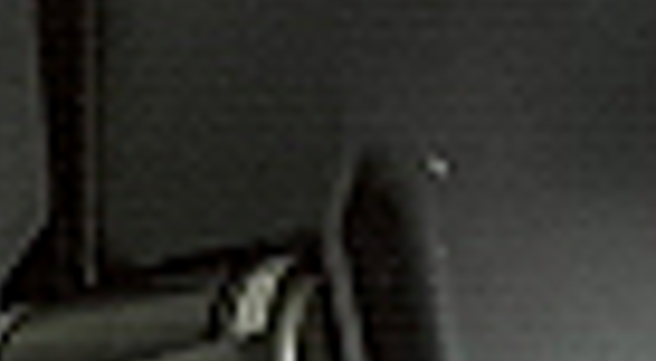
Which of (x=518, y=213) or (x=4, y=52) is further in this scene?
(x=4, y=52)

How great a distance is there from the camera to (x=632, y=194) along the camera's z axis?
0.385 m

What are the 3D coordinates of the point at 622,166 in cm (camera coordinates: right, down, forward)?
(13.8, -0.7, 38.9)

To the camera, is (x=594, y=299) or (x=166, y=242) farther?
(x=166, y=242)

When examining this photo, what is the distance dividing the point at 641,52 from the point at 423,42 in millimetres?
107

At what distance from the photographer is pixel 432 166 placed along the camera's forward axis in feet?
1.385

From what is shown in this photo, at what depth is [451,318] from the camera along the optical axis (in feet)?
1.339

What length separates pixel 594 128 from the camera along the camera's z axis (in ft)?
1.296

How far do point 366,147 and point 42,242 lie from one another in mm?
213

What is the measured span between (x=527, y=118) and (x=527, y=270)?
0.240ft

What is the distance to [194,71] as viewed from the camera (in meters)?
0.538

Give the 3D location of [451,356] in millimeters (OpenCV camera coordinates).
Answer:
(59, 84, 406)

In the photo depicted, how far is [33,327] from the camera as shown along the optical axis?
421mm

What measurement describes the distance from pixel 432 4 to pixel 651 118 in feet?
0.401

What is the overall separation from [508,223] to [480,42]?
91 millimetres

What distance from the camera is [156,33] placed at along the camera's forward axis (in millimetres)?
556

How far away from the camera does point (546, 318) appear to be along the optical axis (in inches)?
15.44

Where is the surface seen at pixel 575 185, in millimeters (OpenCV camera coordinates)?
(117, 2, 395)

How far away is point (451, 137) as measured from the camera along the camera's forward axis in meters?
0.419

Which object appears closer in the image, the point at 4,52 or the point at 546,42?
the point at 546,42

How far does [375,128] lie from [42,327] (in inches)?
7.21
